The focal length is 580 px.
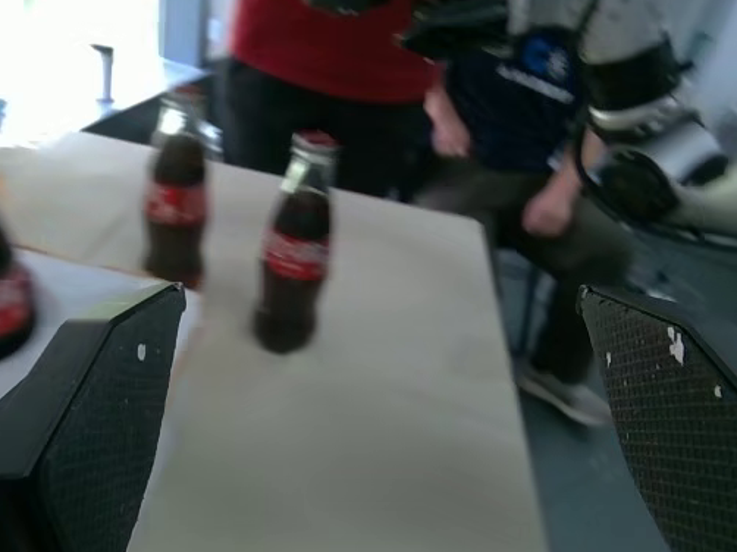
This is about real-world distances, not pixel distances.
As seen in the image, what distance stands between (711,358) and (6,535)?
3.20 inches

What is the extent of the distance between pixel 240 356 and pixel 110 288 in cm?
13.0

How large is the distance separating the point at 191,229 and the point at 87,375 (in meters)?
0.426

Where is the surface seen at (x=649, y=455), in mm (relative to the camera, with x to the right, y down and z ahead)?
(40, 26, 86)

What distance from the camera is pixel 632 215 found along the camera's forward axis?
1.397 feet

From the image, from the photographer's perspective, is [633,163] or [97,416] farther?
[633,163]

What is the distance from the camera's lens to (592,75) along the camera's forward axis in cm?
39.5

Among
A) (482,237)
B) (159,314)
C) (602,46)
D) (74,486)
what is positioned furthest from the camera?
(482,237)

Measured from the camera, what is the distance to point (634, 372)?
3.54 inches

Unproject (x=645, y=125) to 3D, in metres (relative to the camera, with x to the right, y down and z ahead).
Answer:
(0.185, -0.102, 0.398)

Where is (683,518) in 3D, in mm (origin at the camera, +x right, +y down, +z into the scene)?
(41, 32, 79)

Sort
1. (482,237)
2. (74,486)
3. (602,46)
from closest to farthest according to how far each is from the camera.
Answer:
(74,486), (602,46), (482,237)

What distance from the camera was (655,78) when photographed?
0.383 metres

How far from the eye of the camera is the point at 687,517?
7.8 centimetres

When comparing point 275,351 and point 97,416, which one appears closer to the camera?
point 97,416

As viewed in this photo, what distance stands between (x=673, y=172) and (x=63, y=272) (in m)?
0.396

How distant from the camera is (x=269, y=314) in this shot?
461 millimetres

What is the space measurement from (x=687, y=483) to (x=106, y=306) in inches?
3.25

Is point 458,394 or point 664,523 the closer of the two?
point 664,523

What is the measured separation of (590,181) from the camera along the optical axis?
1.435 ft

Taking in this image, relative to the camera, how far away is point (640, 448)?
8.9cm

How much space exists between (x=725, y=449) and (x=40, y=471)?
76mm

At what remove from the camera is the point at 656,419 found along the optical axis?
3.30 inches
